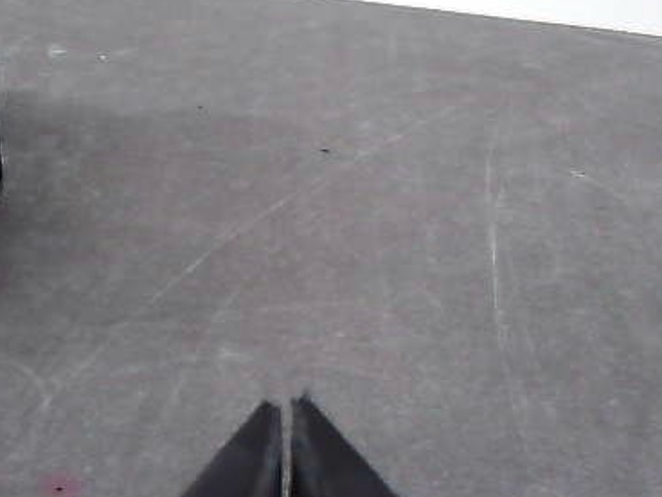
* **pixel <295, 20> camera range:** 25.0 inches.
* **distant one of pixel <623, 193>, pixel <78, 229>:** Pixel <623, 193>.
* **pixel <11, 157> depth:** 15.7 inches.
